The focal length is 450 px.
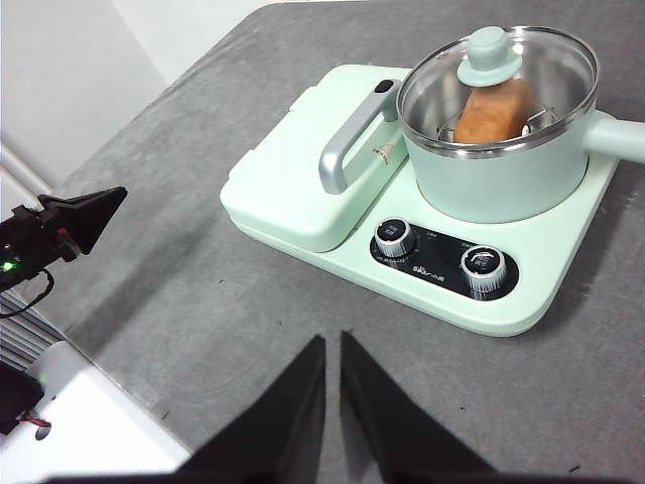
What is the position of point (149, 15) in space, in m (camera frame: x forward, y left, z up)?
(1.349, 0.534, 0.664)

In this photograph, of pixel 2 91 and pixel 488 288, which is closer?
pixel 488 288

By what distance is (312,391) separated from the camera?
0.298ft

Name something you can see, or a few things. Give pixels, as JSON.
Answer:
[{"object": "clear lid", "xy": [497, 89]}]

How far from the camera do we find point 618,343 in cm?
35.9

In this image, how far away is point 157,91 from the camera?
1594 mm

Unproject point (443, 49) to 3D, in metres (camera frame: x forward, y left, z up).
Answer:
(0.412, -0.102, 0.172)

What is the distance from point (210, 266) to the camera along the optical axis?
0.57 metres

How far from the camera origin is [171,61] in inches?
58.04

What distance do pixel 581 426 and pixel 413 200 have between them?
0.23 m

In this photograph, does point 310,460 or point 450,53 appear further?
point 450,53

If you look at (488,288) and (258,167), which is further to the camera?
(258,167)

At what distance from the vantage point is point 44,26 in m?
1.29

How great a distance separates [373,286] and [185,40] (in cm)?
121.5

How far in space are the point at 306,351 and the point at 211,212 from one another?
1.817ft

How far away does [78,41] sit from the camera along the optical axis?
1.37 metres

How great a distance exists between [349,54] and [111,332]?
0.57m

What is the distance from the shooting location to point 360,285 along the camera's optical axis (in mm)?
441
